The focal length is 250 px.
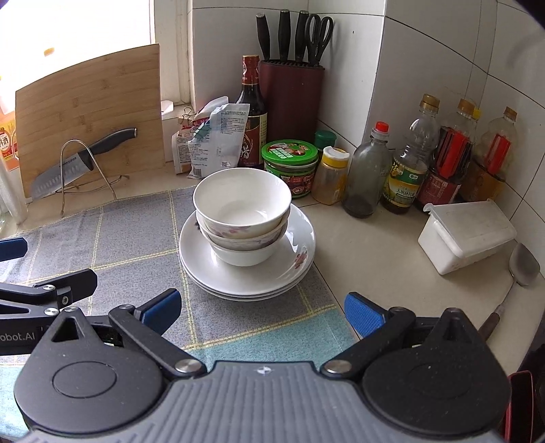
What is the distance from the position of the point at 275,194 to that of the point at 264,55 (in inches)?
13.19

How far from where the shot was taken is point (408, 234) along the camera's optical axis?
416 millimetres

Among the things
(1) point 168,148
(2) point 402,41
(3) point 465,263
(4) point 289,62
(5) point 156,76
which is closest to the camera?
(2) point 402,41

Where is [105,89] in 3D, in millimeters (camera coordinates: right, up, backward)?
(-301, 272, -355)

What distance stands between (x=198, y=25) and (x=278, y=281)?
0.507m

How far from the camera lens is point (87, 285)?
13.4cm

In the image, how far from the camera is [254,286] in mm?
297

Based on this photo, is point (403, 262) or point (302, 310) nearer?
point (302, 310)

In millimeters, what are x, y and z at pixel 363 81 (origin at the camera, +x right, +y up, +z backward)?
(168, 254, -349)

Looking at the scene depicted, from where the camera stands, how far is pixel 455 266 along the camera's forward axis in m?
0.331

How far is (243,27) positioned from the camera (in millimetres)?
403

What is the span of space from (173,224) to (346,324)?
31.0cm

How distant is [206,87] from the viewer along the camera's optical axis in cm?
47.5

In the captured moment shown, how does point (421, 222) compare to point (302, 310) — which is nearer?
point (302, 310)

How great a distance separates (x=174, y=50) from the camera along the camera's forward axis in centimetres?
46.5

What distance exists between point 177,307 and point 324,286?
0.239 meters

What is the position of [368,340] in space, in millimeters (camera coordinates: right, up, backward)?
(32, -33, -68)

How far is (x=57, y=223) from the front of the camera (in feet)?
1.295

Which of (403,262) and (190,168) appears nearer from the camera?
(403,262)

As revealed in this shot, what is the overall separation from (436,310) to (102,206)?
0.624 metres

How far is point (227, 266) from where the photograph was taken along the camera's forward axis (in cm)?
32.2

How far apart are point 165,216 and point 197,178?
0.419ft

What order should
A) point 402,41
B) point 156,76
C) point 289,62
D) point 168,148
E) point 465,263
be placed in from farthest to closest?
point 168,148, point 289,62, point 156,76, point 465,263, point 402,41
